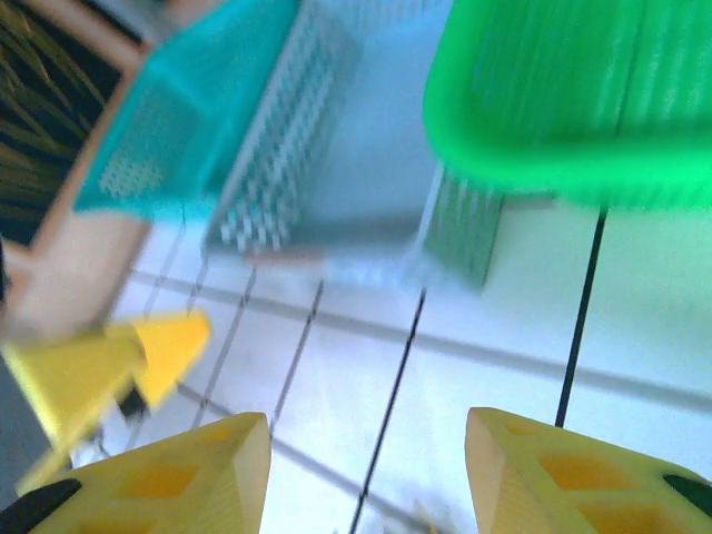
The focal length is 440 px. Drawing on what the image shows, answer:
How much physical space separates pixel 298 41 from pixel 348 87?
6.7 centimetres

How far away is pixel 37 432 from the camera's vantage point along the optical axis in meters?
0.14

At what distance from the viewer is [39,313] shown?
24.60 inches

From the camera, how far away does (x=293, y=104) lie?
398 mm

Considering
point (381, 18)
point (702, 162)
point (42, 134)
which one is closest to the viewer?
point (702, 162)

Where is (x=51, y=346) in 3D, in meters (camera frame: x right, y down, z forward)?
(-0.101, 0.025, 0.145)

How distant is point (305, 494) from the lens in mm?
293

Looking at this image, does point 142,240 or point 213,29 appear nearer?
point 213,29

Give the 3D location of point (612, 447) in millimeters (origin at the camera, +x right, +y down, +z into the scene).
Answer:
(42, 29, 71)

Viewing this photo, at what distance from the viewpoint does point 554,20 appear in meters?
0.26

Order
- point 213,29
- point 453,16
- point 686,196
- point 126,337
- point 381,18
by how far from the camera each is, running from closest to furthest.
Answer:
1. point 126,337
2. point 686,196
3. point 453,16
4. point 381,18
5. point 213,29

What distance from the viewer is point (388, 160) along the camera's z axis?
0.37 metres

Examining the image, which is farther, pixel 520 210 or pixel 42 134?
pixel 42 134

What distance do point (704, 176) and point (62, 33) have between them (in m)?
0.78

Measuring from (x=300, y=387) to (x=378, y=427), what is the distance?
8.0 cm

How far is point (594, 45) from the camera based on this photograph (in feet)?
0.91

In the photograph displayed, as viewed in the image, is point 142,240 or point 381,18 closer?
point 381,18

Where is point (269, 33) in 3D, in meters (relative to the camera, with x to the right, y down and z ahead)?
(-0.075, -0.208, 0.381)

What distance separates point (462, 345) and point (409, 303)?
0.05 m

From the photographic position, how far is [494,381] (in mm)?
242

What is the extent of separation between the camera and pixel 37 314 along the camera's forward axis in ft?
2.04

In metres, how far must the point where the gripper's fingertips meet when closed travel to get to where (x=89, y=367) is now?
0.11

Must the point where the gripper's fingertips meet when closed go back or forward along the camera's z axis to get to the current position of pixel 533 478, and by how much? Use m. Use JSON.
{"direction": "back", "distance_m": 0.030}

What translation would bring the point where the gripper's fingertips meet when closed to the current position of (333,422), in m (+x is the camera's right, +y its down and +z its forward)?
(-0.018, 0.069, 0.208)

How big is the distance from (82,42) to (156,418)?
1.829 feet

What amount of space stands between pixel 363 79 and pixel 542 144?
23.3 cm

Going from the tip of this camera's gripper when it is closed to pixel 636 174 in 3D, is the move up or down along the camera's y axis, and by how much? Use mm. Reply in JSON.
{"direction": "up", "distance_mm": 67}
